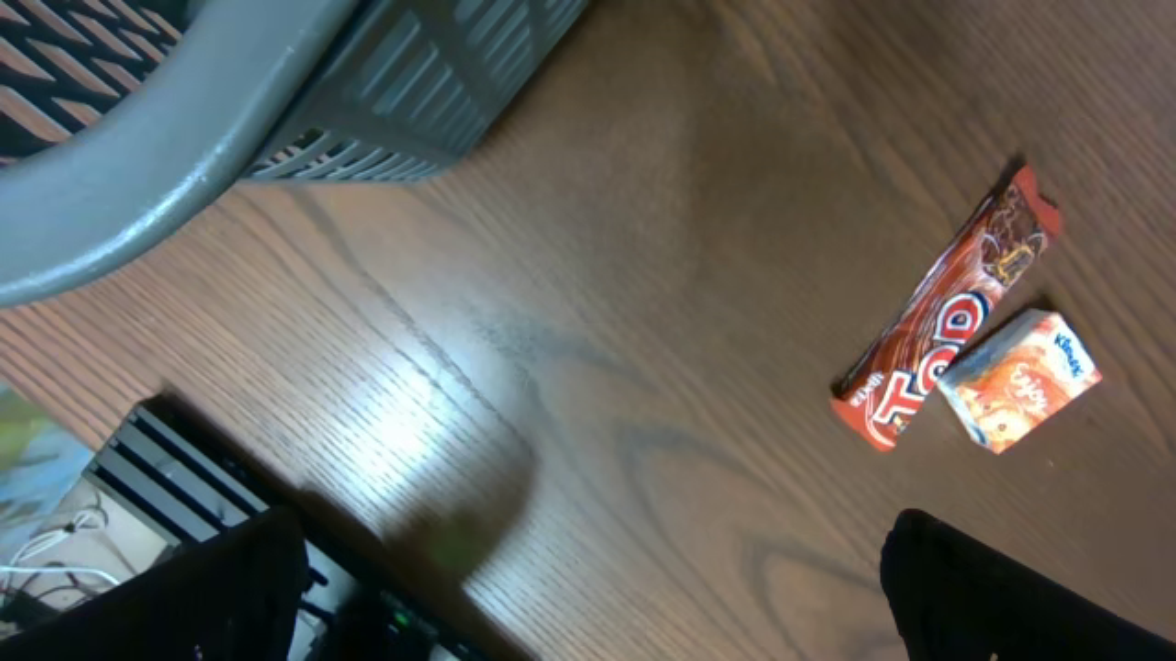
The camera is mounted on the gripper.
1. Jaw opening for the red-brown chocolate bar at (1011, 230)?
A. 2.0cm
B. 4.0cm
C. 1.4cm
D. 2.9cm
B.
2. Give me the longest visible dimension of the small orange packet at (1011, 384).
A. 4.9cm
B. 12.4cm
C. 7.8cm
C.
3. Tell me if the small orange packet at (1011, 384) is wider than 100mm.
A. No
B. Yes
A.
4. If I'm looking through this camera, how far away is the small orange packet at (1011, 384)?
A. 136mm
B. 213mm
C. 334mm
C.
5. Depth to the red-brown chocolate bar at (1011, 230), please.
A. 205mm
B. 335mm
B.
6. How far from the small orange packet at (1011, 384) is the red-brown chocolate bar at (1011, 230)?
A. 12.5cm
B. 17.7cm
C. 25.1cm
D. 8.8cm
D.
